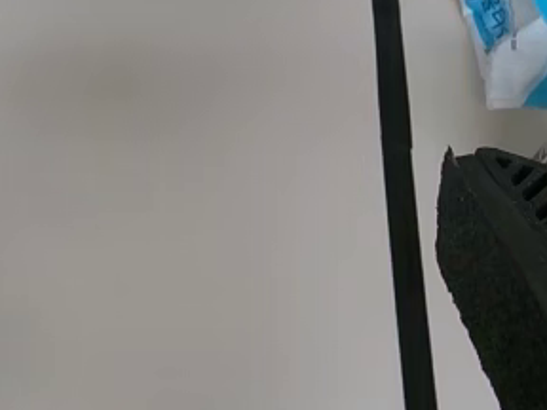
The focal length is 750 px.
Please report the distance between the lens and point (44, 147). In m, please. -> 0.458 metres.
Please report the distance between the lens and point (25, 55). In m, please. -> 0.477 metres.
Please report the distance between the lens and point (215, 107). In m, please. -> 0.474 metres.
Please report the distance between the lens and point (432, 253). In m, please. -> 0.452 metres.
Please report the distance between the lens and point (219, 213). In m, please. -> 0.452 metres.
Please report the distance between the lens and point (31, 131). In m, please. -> 0.460 metres.
